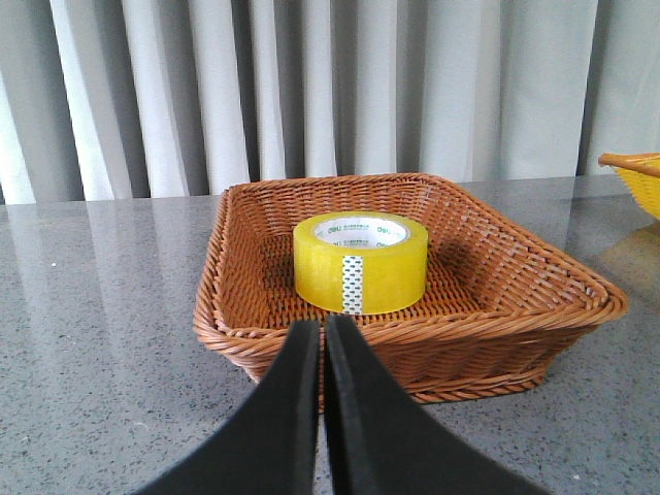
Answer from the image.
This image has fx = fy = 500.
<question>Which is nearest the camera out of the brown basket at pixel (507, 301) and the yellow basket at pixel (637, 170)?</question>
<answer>the brown basket</answer>
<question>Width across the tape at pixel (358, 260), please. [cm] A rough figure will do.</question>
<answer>roughly 10 cm</answer>
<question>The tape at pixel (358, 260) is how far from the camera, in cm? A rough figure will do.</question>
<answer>roughly 36 cm</answer>
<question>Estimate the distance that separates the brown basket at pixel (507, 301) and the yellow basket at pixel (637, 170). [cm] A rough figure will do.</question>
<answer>roughly 31 cm</answer>
